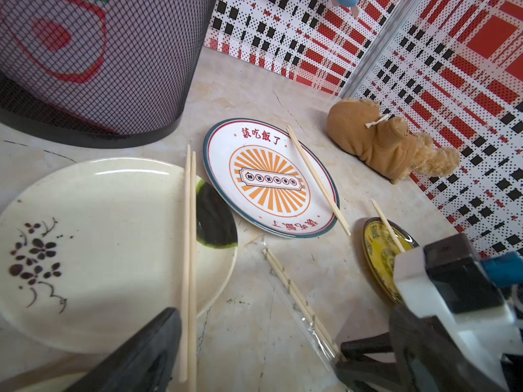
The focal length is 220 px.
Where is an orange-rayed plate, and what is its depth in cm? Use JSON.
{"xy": [219, 149], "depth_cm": 28.3}
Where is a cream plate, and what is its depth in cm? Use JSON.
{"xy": [102, 220], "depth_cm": 17.4}
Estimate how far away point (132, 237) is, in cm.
17.9
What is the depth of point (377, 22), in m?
0.693
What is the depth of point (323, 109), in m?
0.627
